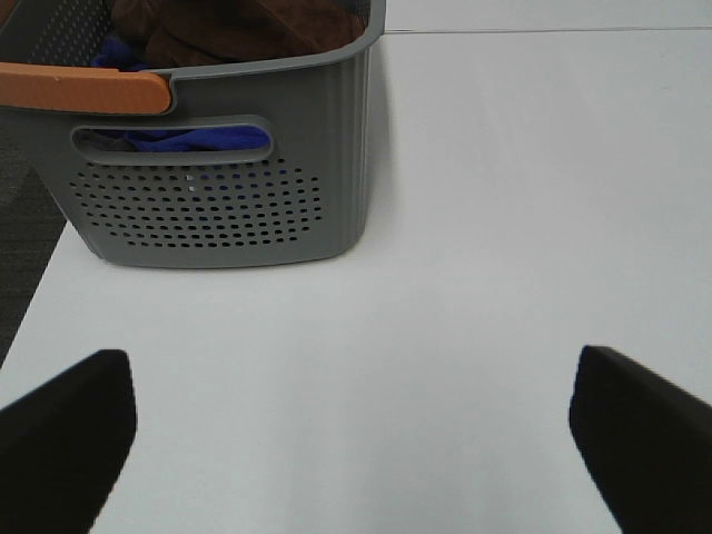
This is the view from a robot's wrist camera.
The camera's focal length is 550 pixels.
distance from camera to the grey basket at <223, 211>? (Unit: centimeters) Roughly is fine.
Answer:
39cm
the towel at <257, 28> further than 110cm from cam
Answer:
no
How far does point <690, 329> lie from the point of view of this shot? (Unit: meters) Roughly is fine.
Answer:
0.40m
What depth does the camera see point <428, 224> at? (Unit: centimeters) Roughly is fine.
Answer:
48cm
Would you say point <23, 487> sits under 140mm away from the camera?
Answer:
yes
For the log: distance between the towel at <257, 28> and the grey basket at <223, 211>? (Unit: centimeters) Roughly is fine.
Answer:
18cm
